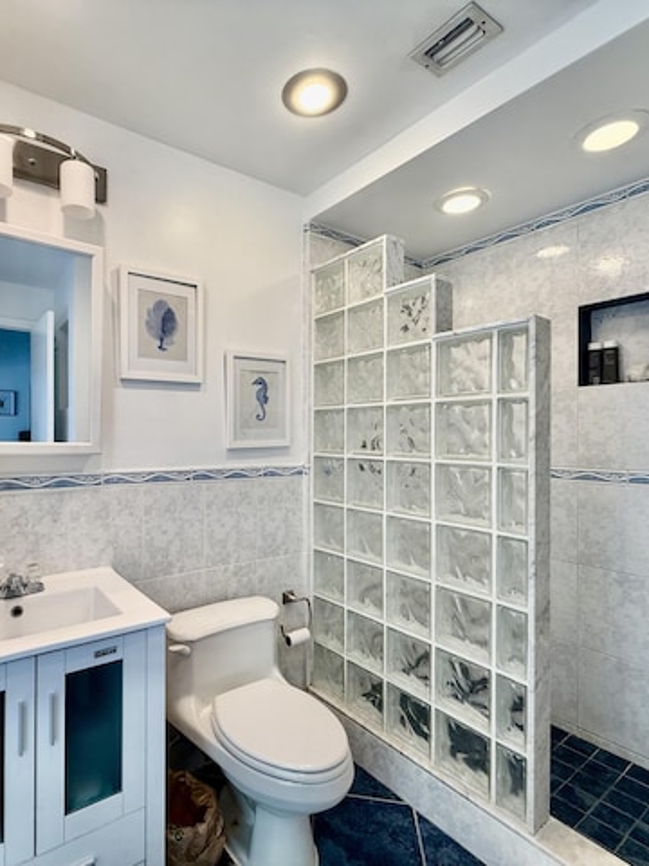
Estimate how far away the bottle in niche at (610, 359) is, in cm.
189.2
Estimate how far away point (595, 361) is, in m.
1.941
